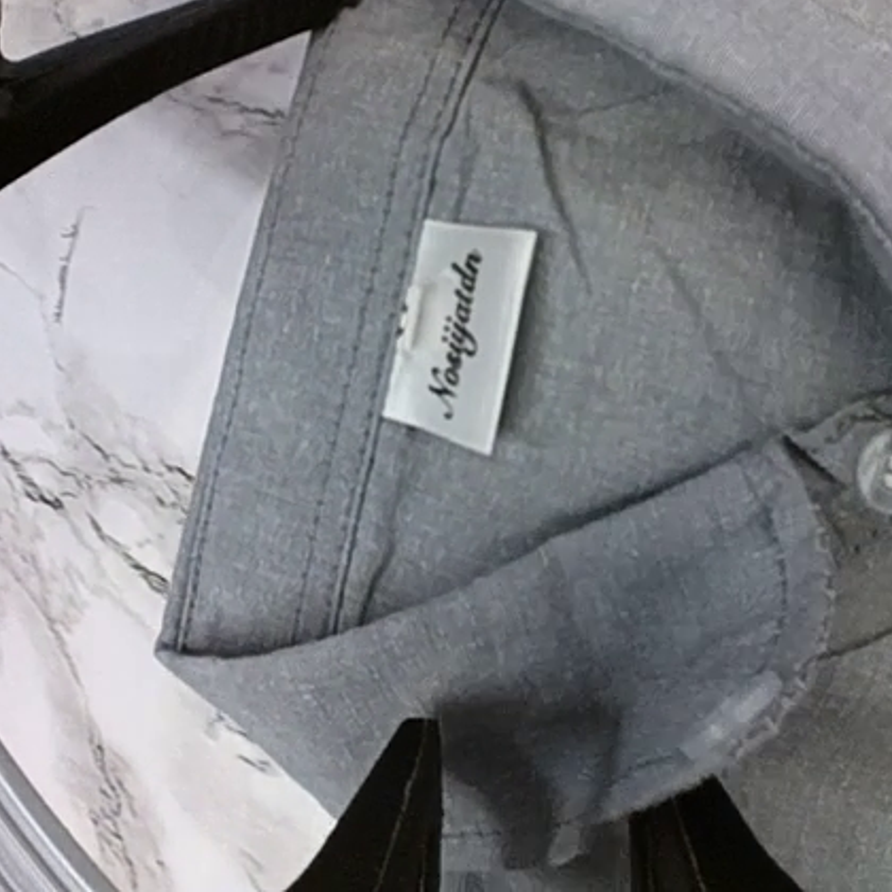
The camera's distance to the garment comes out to 84 mm.
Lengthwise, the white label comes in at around 31 mm.
